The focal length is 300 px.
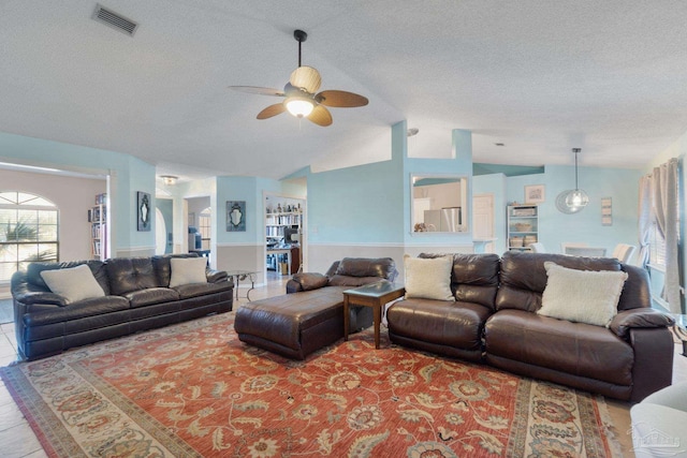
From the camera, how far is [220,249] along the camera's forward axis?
21.3 ft

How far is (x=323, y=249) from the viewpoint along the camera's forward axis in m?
6.27

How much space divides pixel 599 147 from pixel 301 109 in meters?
5.17

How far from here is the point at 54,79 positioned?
3.04 meters

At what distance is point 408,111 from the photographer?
4.62m

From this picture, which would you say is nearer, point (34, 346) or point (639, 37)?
point (639, 37)

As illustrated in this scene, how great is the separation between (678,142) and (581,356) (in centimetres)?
403

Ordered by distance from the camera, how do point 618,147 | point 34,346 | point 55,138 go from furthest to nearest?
point 618,147
point 55,138
point 34,346

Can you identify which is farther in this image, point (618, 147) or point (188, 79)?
point (618, 147)

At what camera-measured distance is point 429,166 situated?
528cm

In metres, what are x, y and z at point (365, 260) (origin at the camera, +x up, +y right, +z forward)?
(-0.42, 0.30, 4.05)

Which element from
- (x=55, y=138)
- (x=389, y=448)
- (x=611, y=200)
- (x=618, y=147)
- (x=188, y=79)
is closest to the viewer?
(x=389, y=448)

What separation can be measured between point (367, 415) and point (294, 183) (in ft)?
20.9

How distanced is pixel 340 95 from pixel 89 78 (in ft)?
8.66

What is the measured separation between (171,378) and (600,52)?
4.26 m

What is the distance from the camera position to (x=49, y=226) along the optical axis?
244 inches

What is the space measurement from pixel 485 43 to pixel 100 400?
4.01m

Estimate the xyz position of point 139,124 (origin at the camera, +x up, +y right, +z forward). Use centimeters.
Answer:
(141, -277, 408)

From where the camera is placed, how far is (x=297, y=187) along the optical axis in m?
7.75

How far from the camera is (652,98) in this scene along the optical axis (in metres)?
2.99

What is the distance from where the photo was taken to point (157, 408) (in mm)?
1982

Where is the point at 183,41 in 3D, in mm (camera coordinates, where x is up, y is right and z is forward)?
(1754, -1499, 2811)

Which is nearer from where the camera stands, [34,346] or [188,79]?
[34,346]
